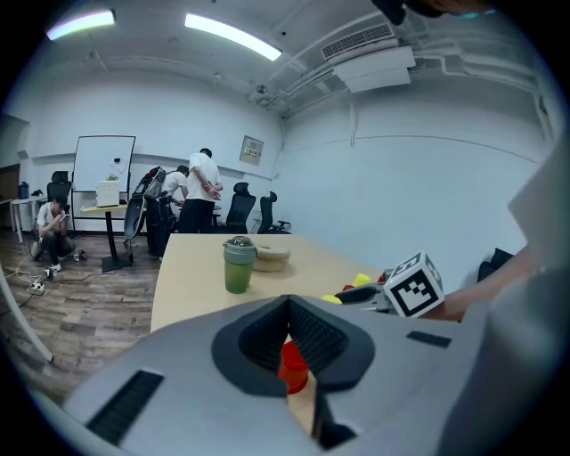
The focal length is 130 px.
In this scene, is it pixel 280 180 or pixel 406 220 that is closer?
pixel 406 220

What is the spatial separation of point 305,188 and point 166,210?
207.8 centimetres

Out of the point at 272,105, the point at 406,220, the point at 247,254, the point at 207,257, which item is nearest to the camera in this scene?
the point at 247,254

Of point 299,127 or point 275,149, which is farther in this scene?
point 275,149

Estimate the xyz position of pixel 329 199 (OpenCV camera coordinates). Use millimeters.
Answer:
(654, -426, 1921)

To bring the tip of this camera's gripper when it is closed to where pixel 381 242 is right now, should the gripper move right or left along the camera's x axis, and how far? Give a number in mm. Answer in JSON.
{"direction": "right", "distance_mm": 1111}

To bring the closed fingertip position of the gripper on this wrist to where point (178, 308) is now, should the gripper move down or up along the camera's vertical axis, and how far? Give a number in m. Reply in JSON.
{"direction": "down", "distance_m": 0.130}

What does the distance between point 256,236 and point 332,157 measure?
1.75 m

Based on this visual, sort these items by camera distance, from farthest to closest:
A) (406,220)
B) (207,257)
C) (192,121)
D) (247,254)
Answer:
(192,121) > (406,220) > (207,257) > (247,254)

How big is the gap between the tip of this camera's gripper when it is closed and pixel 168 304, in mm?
328

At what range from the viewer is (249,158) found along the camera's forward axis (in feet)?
8.39

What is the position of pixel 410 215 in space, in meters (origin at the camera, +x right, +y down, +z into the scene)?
(1.323, -0.132, 1.115)

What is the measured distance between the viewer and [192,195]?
1.30m

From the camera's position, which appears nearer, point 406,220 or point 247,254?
point 247,254

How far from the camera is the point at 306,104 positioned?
6.716ft

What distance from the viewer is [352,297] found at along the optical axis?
0.843ft

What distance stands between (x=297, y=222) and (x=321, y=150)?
1.33m

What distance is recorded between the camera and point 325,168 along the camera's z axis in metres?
1.96

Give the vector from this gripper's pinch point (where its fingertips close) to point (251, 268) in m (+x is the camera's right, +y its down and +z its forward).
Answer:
(-0.099, 0.056, 0.241)

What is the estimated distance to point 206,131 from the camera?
1.91m

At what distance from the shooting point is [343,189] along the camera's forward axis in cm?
174.2

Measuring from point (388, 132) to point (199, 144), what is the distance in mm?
2926

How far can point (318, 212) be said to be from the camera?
2.07 metres

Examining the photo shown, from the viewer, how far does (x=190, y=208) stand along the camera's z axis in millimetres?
1327

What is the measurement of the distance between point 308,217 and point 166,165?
2623 millimetres

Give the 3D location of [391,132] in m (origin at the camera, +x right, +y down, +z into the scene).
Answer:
(1.305, -1.185, 1.176)

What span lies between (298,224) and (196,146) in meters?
2.34
